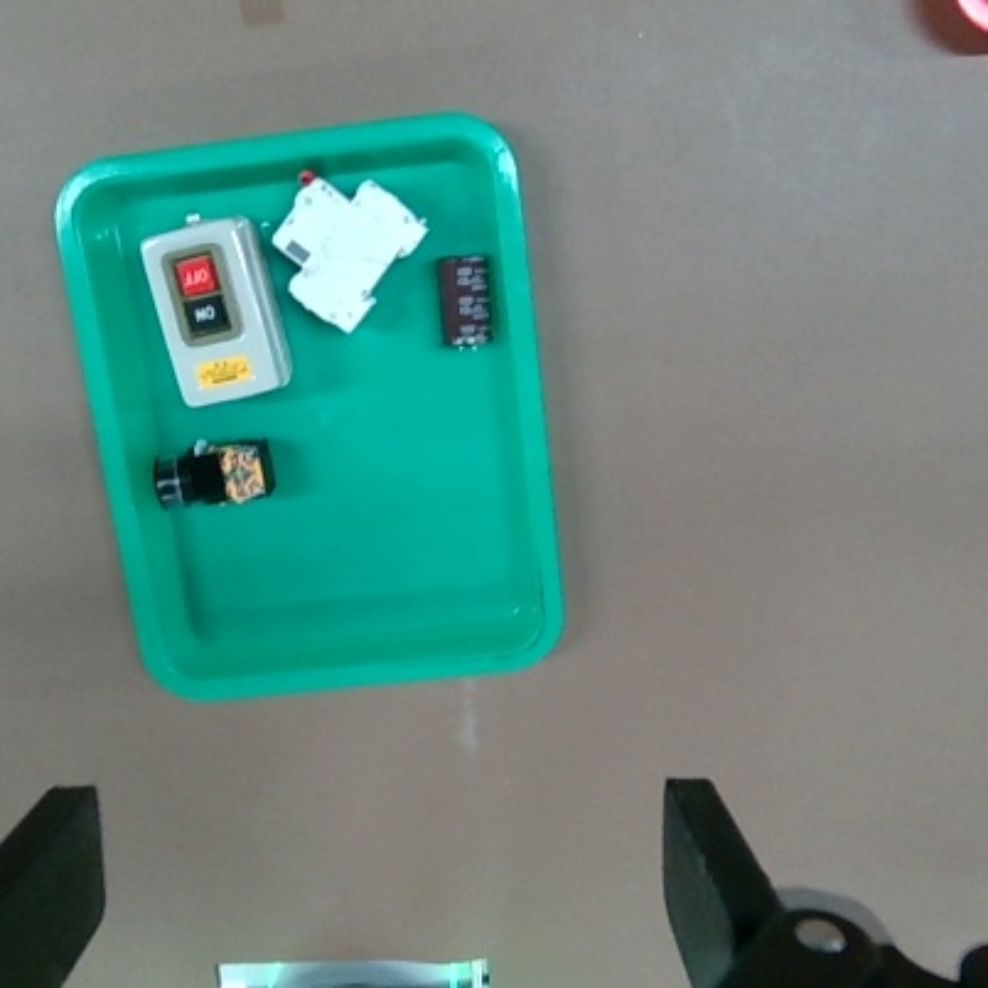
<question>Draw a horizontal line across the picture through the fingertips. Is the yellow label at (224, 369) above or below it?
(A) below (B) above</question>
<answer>(B)</answer>
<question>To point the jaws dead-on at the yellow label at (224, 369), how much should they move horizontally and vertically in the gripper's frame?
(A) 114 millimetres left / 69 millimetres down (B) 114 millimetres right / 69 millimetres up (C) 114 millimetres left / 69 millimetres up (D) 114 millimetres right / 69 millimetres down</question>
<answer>(C)</answer>
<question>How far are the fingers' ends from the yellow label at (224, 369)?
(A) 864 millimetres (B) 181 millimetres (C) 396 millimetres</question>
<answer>(C)</answer>
